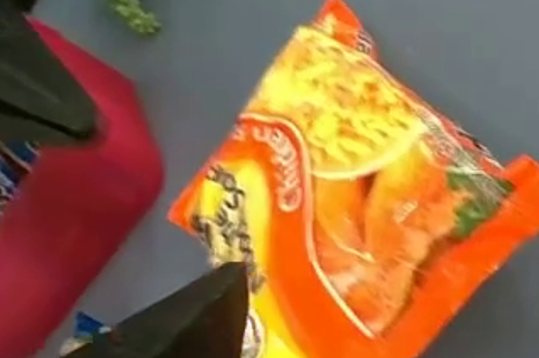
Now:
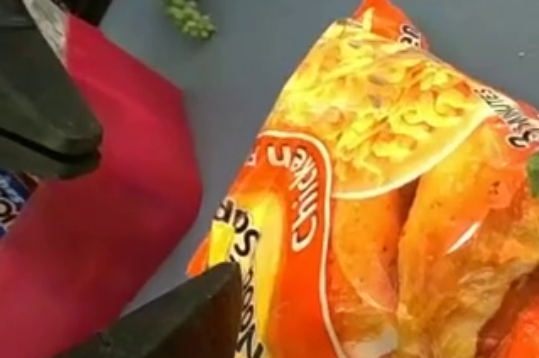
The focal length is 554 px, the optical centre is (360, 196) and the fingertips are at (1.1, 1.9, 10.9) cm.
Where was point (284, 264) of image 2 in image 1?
[274, 219]
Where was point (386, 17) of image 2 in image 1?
[343, 22]
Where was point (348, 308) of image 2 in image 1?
[330, 253]
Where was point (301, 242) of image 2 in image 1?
[290, 206]
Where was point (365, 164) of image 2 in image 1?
[336, 153]
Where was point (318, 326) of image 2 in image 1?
[307, 265]
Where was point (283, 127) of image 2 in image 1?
[263, 111]
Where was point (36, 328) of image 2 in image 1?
[22, 296]
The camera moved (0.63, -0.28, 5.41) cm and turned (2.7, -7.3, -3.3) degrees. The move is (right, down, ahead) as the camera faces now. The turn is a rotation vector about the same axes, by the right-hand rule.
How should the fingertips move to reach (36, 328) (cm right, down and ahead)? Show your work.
Same point in image 1: (22, 296)
Lens distortion: small
Without the rotation = (22, 296) rotated by (-2.7, 7.3, 3.3) degrees = (104, 299)
Shift in x = 104 - 36 = 68 px
Pixels from centre = 104 - 360 = -256 px
Depth = (focal length * move right - pixels from centre * move ahead) / shift = (554 * 0.63 - (-256) * 5.41) / 68 = (349.02 - (-1384.96)) / 68 = 1733.98 / 68 = 25.5 cm
Right of the camera ~ -15.1 cm
Down from the camera ~ 6.1 cm
From the fingertips = (right, down, depth) - fingertips = (-15.1, 6.1, 25.5) - (1.1, 1.9, 10.9) = (-16.2, 4.2, 14.6) cm
If I closed now, would that point be between the fingertips? no
